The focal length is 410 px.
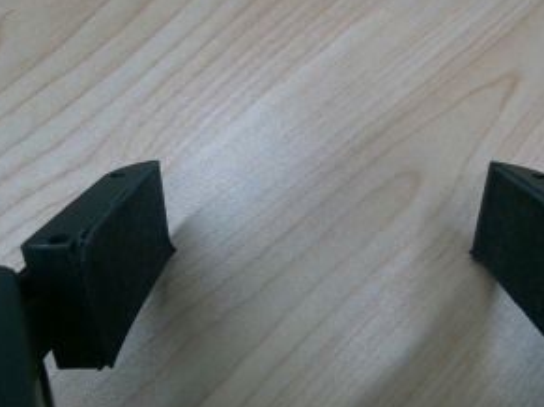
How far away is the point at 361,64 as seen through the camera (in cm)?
12.7

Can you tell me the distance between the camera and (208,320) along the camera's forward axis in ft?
0.326

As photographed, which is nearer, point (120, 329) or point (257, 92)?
point (120, 329)

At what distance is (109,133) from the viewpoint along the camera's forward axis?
12.0cm

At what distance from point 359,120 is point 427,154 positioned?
0.072 feet

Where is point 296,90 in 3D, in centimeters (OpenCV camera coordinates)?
(0.8, -3.5, 12.4)

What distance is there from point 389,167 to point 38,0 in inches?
5.01

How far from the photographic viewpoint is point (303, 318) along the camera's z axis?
9.8cm

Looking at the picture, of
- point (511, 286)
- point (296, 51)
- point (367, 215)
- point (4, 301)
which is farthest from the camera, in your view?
point (296, 51)

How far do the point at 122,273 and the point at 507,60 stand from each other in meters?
0.130

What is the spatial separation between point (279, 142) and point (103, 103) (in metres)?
0.054

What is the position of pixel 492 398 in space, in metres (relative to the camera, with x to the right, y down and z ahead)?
(0.051, 0.045, 0.089)

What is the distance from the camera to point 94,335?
6.5 centimetres

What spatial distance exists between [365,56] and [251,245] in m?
0.071

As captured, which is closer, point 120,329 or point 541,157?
point 120,329

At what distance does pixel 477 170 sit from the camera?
4.42 inches

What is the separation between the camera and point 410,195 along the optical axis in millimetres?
110

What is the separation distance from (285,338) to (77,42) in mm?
112

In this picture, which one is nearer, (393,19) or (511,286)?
(511,286)

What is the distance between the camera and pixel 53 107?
4.86 inches

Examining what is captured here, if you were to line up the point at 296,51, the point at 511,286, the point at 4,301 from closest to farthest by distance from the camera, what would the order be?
the point at 4,301 → the point at 511,286 → the point at 296,51

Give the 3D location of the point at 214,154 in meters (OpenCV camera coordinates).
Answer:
(-0.016, -0.014, 0.116)

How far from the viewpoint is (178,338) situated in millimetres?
98
